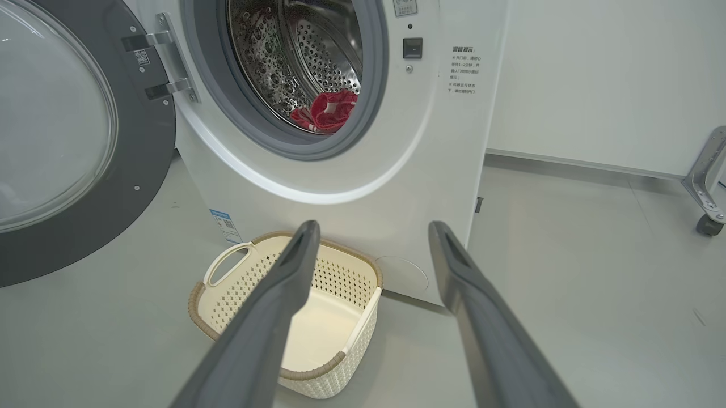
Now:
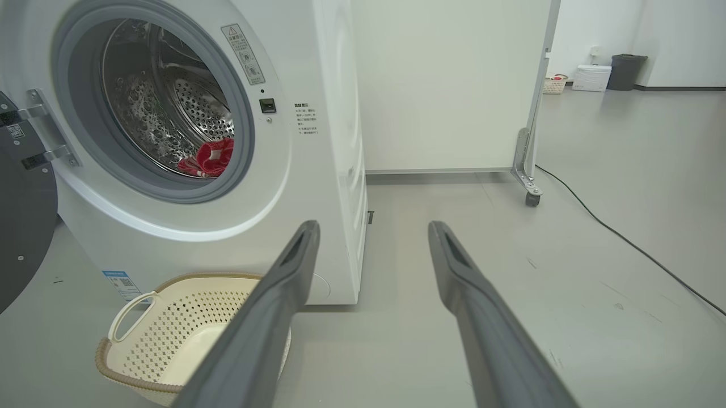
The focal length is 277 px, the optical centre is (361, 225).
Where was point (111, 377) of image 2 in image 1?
[197, 324]
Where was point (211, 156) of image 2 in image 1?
[326, 109]
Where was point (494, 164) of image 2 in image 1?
[660, 168]
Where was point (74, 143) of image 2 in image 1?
[195, 77]
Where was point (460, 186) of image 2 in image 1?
[601, 187]
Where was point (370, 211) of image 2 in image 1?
[479, 197]
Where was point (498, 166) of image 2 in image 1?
[664, 172]
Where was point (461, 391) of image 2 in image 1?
out of view
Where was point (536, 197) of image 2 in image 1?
[718, 225]
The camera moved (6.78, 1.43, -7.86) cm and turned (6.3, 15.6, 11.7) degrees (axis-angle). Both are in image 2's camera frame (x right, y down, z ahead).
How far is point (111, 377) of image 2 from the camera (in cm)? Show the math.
Match in image 1: (197, 324)
Lens distortion: too large to triangulate
Depth by eye ~ 36.1 cm
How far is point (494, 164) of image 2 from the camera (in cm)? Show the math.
Match in image 1: (660, 168)
Lens distortion: too large to triangulate
Depth by eye ~ 98.4 cm
